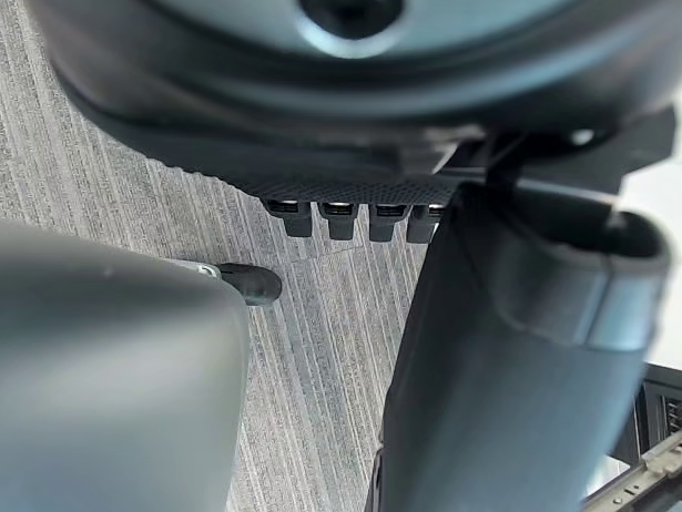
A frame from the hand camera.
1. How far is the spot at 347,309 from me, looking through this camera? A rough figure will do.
64 cm
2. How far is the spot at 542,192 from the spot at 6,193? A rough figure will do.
67 cm
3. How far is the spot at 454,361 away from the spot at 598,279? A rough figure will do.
2 cm
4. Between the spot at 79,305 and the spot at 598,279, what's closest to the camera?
the spot at 598,279
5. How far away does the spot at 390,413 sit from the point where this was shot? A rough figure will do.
6 cm
